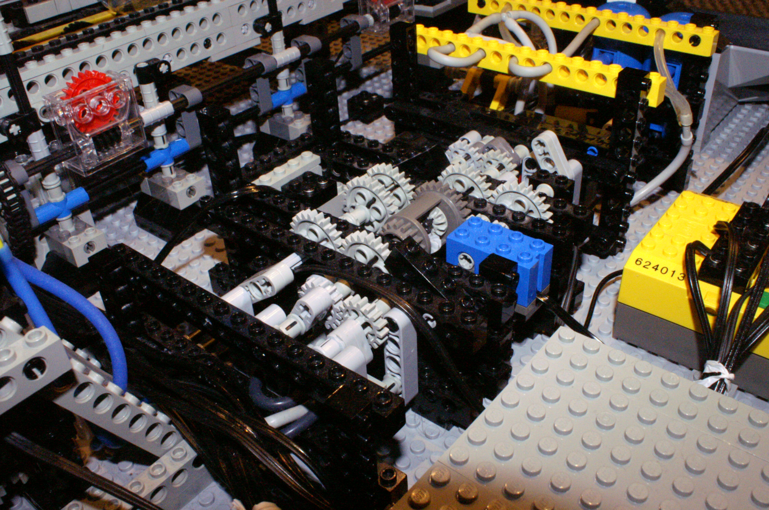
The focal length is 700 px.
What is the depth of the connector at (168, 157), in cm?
33.6
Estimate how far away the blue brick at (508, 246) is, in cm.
23.7
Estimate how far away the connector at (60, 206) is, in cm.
29.0
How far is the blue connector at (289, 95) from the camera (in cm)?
37.1
